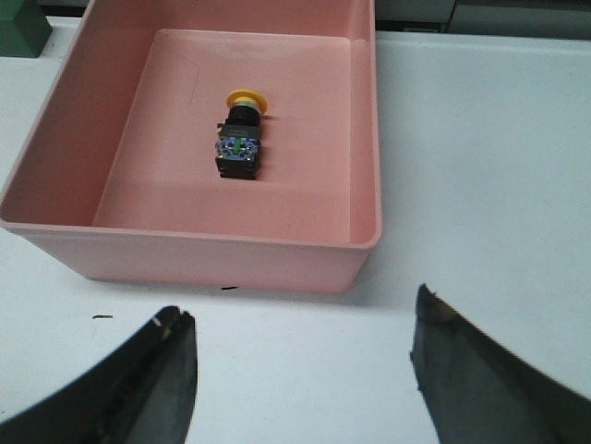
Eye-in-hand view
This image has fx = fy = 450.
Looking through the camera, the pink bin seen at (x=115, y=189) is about 15.7 inches away.
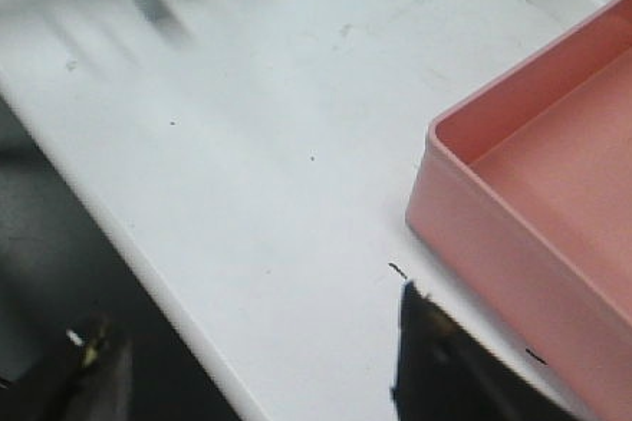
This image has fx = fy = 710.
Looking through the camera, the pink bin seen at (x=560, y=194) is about 19.7 inches away.
